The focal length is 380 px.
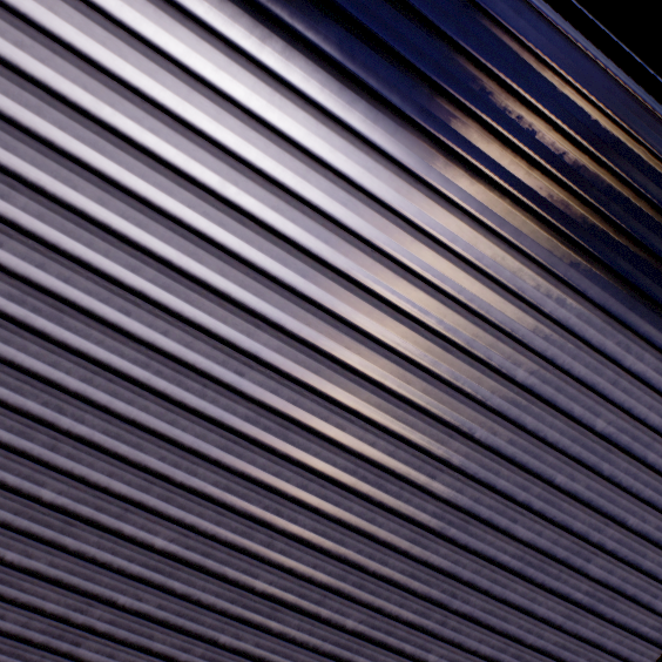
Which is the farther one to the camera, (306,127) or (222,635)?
(222,635)

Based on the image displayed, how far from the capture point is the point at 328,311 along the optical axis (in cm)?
131

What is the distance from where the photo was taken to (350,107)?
118cm

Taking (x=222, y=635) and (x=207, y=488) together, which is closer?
(x=207, y=488)

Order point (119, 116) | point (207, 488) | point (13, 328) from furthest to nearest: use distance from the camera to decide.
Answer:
point (207, 488), point (13, 328), point (119, 116)

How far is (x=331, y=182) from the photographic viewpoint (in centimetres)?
122

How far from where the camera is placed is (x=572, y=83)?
4.10 feet

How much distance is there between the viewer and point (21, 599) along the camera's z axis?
140 centimetres

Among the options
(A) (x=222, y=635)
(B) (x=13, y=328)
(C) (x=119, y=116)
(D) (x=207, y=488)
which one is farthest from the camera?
(A) (x=222, y=635)

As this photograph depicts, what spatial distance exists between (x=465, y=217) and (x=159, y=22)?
1127 mm

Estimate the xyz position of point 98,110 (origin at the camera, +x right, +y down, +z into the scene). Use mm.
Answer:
(-702, -663, 1093)

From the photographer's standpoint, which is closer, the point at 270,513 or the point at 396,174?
the point at 396,174

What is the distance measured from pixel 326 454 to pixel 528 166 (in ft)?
4.12

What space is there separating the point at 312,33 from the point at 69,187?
2.91 feet

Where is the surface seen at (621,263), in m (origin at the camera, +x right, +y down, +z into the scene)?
(1.08, -0.25, 1.41)

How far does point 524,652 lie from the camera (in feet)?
5.72

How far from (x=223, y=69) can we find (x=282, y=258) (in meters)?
0.60

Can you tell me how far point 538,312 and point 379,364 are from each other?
0.63 metres

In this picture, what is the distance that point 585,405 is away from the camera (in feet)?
4.98

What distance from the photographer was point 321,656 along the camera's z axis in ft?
5.29

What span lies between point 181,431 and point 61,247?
0.72 metres

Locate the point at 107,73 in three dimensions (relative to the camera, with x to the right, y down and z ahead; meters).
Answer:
(-0.67, -0.77, 1.08)

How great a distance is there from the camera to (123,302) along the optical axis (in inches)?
48.0
